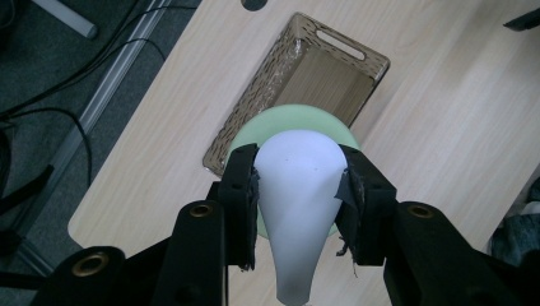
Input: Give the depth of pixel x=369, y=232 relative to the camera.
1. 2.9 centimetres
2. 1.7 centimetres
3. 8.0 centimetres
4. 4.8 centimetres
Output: 3.
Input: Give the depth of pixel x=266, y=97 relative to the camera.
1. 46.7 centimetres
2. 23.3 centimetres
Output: 1.
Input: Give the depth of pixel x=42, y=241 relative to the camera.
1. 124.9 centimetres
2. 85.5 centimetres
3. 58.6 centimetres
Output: 1.
